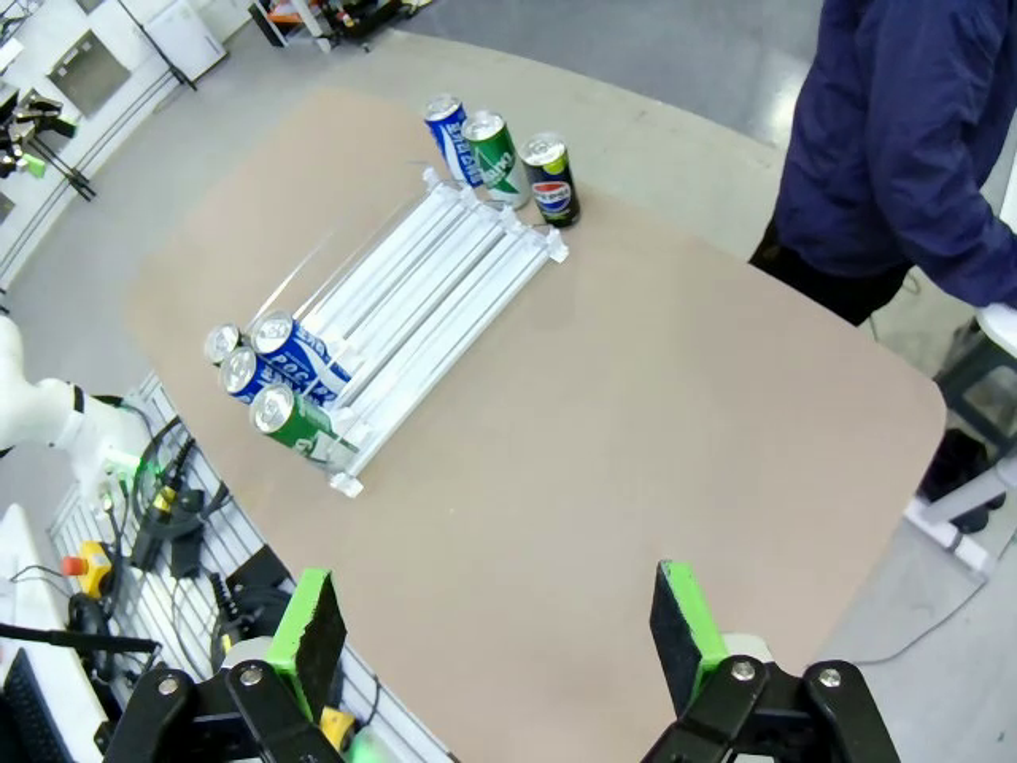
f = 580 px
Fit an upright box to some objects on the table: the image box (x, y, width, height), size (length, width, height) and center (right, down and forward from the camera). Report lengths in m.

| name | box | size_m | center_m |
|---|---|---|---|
| black pepsi can | [520, 132, 60, 95] | [0.055, 0.048, 0.117] | [0.053, -0.229, 0.649] |

